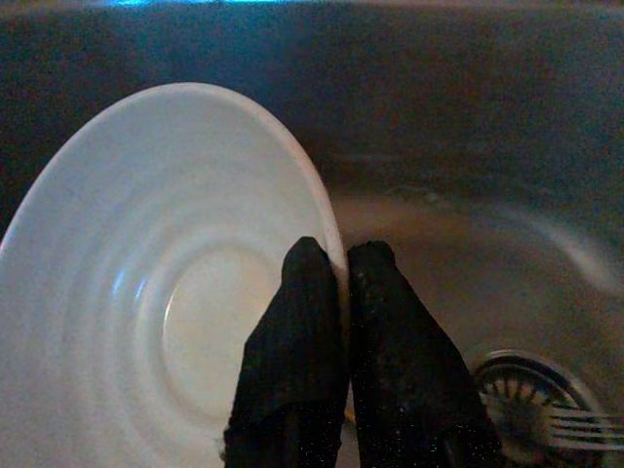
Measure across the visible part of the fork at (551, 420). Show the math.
Real size ≈ 2.5 cm
Opposite edges: (548, 445), (554, 406)
Size in the image = √((554 - 548)² + (445 - 406)²) = 39 px
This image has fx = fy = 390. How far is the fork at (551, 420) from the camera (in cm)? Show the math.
Depth = focal length · real size / size in the image = 390 · 2.5 / 39 = 25.0 cm
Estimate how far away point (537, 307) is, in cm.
28.7
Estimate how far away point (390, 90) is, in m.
0.261
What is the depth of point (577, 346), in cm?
26.9
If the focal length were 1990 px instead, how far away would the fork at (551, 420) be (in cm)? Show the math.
Depth = focal length · real size / size in the image = 1990 · 2.5 / 39 = 127.6 cm
